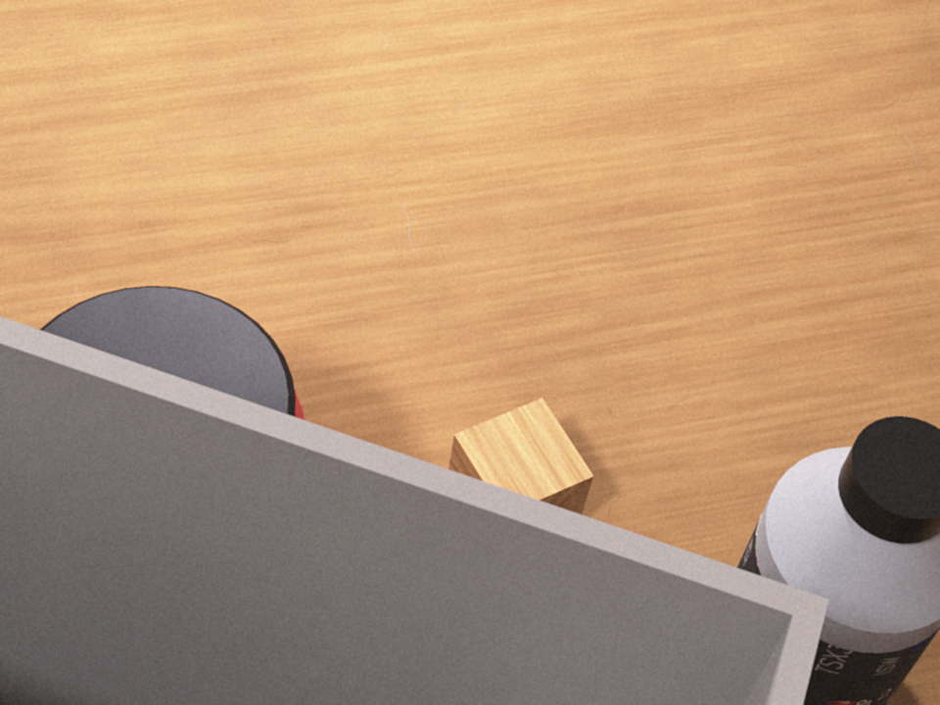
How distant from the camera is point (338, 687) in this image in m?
0.41

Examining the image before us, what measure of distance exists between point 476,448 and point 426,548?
0.21 meters

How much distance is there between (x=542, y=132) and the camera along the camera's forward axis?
0.67 m

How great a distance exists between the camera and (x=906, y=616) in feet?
1.54

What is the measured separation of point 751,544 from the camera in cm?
50.3

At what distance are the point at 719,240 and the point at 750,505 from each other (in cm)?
10.8

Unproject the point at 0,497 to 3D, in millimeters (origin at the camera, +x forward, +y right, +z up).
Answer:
(385, -99, -31)

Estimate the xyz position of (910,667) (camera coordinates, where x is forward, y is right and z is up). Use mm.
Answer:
(505, 122, -87)

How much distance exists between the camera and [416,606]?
36.2 cm

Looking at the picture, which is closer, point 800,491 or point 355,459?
point 355,459

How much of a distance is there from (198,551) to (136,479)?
2.5 centimetres

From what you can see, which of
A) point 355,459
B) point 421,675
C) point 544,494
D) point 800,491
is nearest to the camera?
point 355,459

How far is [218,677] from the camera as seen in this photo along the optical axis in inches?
16.65

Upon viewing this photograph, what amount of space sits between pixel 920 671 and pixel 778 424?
95 mm

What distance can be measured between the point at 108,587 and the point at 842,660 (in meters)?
0.20

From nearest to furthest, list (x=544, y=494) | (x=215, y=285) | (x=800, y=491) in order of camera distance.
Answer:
(x=800, y=491), (x=544, y=494), (x=215, y=285)

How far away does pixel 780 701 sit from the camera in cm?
30.9

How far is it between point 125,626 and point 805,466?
0.19 meters

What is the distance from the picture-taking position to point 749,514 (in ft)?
1.92

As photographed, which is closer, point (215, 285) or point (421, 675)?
point (421, 675)

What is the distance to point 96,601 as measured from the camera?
412 mm

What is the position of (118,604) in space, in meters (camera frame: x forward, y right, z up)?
(0.409, -0.079, -0.057)

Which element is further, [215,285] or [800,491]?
[215,285]
